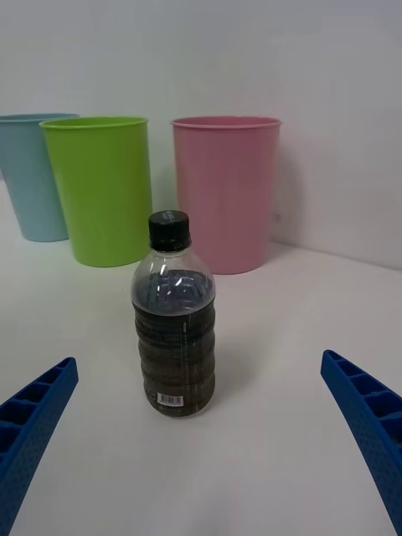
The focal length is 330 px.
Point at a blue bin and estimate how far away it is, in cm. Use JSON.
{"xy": [32, 177], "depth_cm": 58.5}
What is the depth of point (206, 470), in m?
0.262
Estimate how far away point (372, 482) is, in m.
0.252
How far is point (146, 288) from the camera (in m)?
0.248
